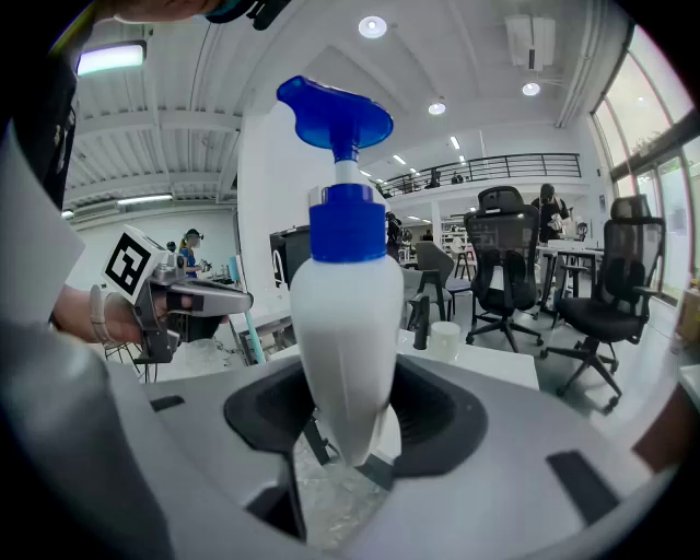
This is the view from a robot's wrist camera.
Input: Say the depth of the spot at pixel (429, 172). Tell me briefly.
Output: Somewhere near 5.30 m.
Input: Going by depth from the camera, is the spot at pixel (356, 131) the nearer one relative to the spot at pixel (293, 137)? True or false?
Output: True.
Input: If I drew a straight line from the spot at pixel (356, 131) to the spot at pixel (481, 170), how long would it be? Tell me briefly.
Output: 6.36 m
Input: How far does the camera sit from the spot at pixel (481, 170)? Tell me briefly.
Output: 3.83 m or so.
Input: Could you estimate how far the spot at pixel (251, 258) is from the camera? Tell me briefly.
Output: Around 1.42 m.
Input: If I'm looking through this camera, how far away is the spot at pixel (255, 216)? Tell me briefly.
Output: About 1.41 m from the camera.
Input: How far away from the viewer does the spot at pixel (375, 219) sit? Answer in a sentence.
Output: The camera is 0.07 m from the spot at pixel (375, 219).
